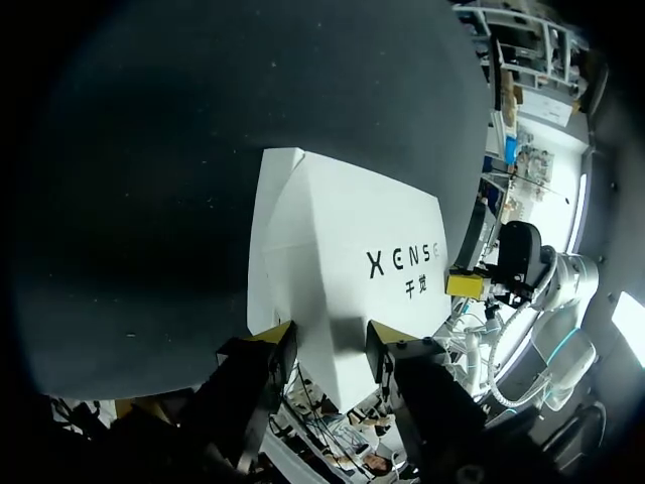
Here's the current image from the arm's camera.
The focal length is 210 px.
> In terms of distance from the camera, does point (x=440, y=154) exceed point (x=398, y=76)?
Yes.
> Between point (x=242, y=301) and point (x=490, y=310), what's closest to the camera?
point (x=242, y=301)
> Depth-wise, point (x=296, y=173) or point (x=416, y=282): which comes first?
point (x=296, y=173)
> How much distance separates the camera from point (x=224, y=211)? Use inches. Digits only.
4.6
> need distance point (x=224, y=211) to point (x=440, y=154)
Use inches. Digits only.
12.7
